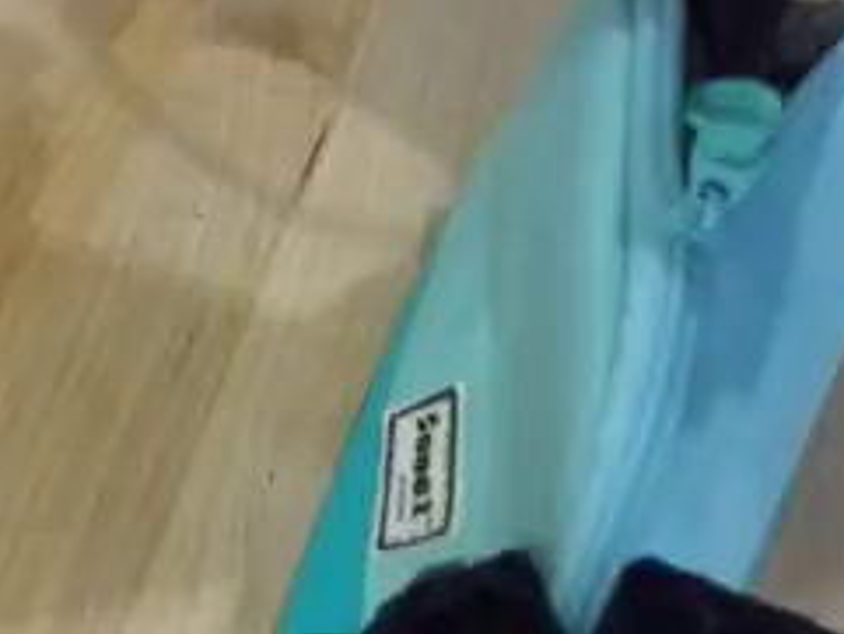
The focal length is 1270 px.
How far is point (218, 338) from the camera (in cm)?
30.8
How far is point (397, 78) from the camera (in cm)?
36.4
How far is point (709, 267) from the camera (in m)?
0.226
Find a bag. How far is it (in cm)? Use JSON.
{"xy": [628, 376], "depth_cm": 21.0}
